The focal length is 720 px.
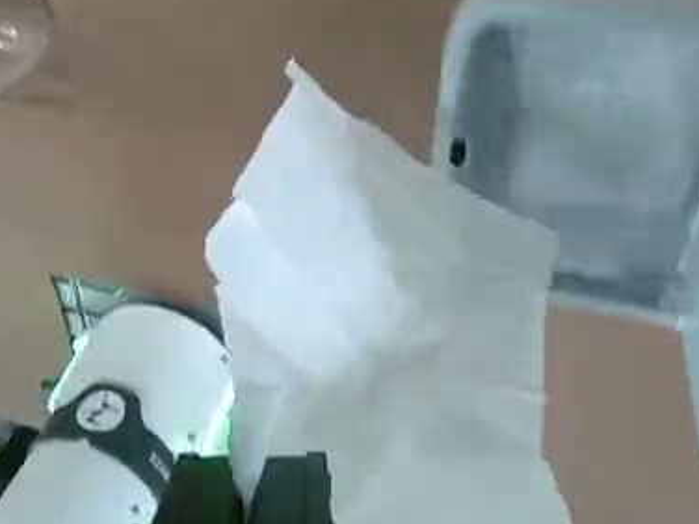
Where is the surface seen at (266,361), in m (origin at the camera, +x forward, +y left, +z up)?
(0.157, 0.018, -0.022)

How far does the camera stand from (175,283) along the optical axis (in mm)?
603

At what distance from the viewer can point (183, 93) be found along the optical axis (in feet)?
1.589

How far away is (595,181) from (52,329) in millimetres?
520

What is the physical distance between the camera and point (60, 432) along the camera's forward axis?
52.5 cm

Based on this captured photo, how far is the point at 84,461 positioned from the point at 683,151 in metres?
0.440

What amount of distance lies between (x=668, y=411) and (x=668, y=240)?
0.213 metres

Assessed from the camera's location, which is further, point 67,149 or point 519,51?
point 67,149

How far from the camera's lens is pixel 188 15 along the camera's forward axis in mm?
447

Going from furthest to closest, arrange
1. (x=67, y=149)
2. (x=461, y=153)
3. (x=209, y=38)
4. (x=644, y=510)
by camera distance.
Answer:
(x=644, y=510) → (x=67, y=149) → (x=209, y=38) → (x=461, y=153)

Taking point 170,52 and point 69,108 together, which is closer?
point 170,52

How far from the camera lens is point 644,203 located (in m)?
0.423

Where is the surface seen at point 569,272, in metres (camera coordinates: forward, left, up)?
(0.379, -0.113, -0.005)

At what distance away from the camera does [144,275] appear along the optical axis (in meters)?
0.607

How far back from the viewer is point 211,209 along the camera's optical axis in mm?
542

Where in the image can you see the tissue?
[395,350]

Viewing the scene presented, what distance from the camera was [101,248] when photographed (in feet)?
1.964

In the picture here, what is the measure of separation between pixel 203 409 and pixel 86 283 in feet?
0.528
